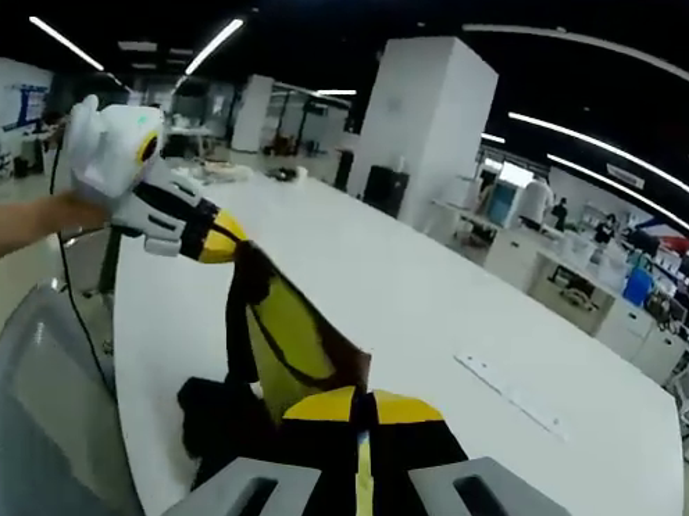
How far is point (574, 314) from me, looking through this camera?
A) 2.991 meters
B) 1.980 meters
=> A
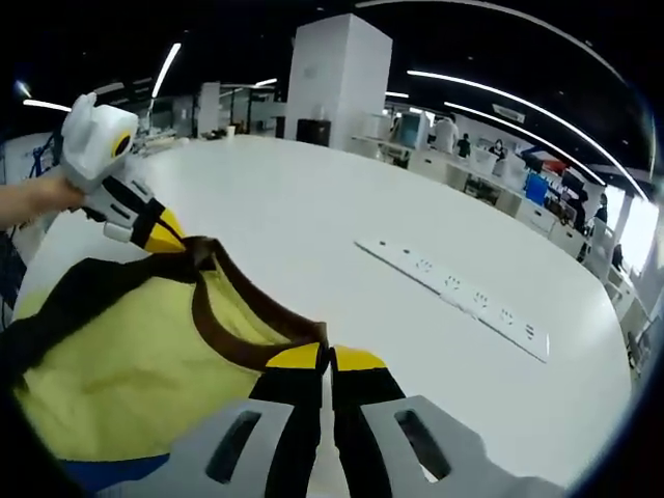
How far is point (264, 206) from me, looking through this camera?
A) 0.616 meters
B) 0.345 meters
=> B
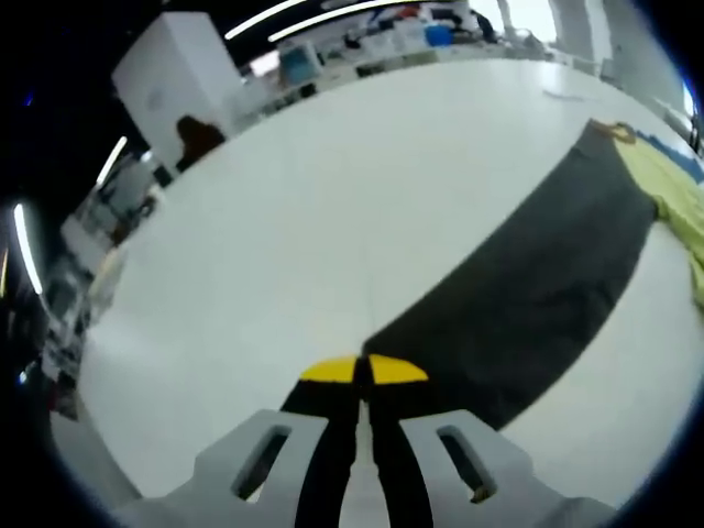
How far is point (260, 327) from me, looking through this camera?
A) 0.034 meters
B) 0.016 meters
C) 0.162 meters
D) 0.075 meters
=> C
